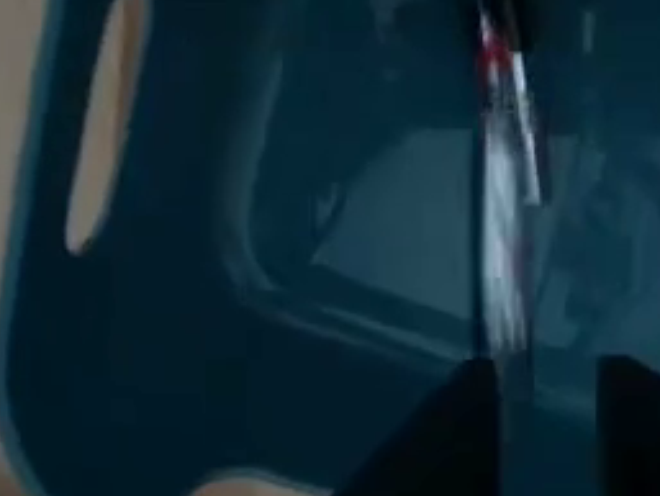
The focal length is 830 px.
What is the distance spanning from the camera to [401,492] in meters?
0.069

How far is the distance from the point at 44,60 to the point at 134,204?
4.7cm

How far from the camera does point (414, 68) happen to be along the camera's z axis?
7.44 inches

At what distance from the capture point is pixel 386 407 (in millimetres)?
203

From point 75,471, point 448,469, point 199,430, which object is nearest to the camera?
point 448,469

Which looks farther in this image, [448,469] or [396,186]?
[396,186]

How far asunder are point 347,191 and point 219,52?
1.78 inches

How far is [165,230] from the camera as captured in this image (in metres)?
0.180

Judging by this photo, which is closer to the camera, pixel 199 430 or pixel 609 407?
pixel 609 407

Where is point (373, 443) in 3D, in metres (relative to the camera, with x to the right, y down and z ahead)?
(0.011, 0.045, 0.191)

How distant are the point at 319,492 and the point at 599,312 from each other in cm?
8.3

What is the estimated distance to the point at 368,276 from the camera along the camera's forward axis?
0.688ft

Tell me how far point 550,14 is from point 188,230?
93mm

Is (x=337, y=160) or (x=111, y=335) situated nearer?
(x=111, y=335)

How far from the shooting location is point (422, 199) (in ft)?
0.657

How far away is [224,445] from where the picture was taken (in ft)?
0.575

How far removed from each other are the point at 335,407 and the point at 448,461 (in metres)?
0.124

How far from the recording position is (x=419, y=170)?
0.649 feet

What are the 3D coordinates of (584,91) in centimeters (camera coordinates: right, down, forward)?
(5.8, -3.6, 18.4)

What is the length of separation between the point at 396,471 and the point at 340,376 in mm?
133

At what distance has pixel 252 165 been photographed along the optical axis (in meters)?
0.203

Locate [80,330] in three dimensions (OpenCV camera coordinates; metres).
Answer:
(-0.043, 0.014, 0.153)

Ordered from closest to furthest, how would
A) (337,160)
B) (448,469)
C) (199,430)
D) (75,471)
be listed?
(448,469) → (75,471) → (199,430) → (337,160)
